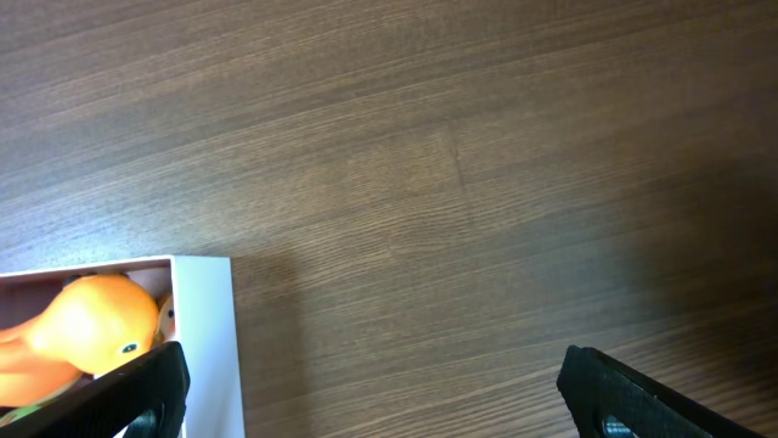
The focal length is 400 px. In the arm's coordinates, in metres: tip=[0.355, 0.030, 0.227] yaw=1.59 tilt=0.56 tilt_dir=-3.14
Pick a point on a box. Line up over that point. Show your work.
Box: at (196, 278)
Where the gripper would land: (383, 298)
Error right in the picture ≈ -0.129 m
Error up in the picture ≈ 0.016 m
Picture right, in the arm's axes = (cos(yaw), sin(yaw)) = (cos(1.59), sin(1.59)) = (-0.019, 1.000)
Picture up, in the arm's axes = (-sin(yaw), cos(yaw)) = (-1.000, -0.019)
Move = error right · picture right + error up · picture up = -0.129 · (-0.019, 1.000) + 0.016 · (-1.000, -0.019) = (-0.014, -0.129) m
Target = tip + move = (0.355, 0.030) + (-0.014, -0.129) = (0.341, -0.099) m
Distance to move = √((-0.014)² + (-0.129)²) = 0.130 m
Lined up before moving (within 0.02 m)? 0.130 ≥ 0.02, so no
